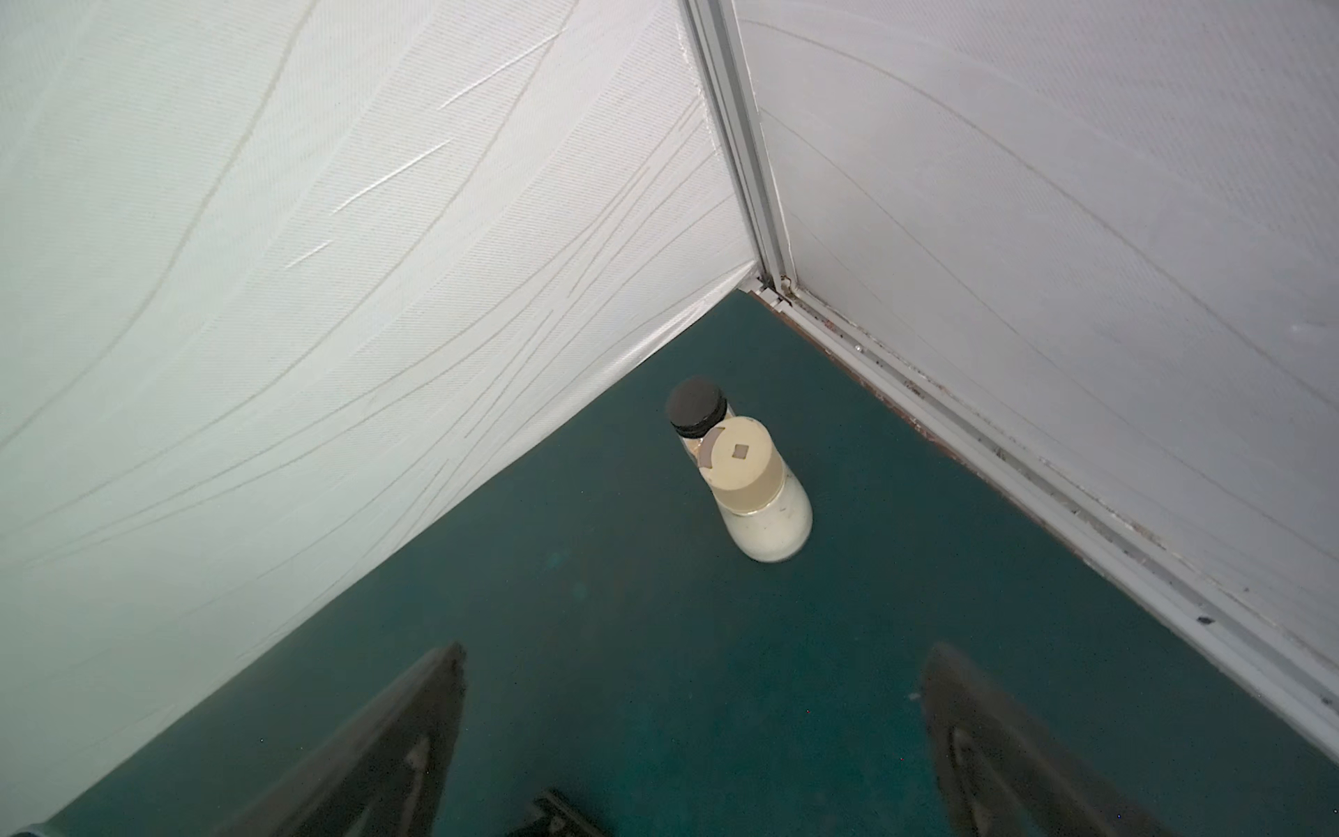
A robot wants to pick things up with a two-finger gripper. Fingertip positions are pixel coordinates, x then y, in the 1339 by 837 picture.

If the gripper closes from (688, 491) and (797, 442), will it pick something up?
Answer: Yes

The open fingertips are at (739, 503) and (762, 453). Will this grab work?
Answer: No

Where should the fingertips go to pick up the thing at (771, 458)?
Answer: [[702, 508], [794, 453]]

